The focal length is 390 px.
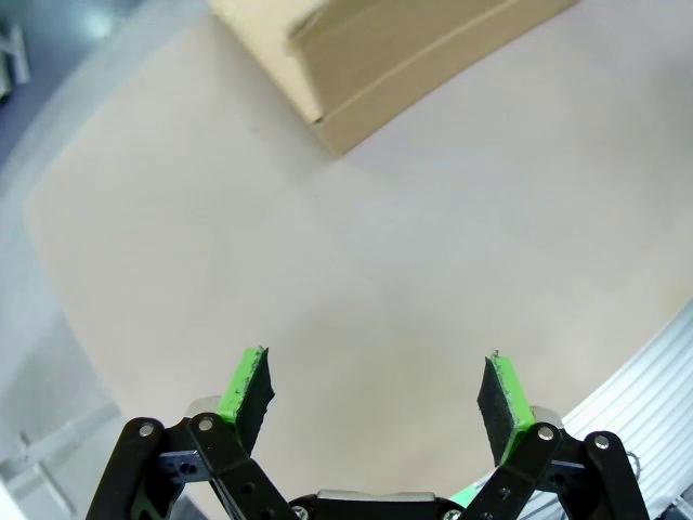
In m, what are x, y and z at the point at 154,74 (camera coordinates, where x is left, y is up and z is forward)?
(0.219, 0.219, 0.373)

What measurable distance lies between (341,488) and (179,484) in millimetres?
325

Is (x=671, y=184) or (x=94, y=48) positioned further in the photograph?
(x=94, y=48)

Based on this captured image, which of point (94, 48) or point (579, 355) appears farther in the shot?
point (94, 48)

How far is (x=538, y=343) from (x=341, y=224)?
0.227 metres

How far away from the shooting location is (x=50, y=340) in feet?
4.335

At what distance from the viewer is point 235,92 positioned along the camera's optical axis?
36.6 cm

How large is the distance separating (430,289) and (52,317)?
5.374ft

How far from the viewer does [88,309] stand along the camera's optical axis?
1.287ft

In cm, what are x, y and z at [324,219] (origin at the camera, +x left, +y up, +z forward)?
(2.1, 4.4, 36.4)

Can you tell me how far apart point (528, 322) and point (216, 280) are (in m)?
0.311

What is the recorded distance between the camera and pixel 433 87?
0.337m

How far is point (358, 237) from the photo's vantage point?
36.2 centimetres

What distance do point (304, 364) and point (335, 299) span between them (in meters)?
0.071

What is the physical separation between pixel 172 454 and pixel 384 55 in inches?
9.48

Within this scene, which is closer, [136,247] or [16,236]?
[136,247]

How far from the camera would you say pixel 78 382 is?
131.9 centimetres

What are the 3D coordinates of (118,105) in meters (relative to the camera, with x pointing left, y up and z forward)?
(0.267, 0.188, 0.379)

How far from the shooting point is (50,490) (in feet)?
4.462

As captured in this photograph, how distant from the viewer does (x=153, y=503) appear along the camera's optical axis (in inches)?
3.30

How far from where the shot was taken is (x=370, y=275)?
363 millimetres
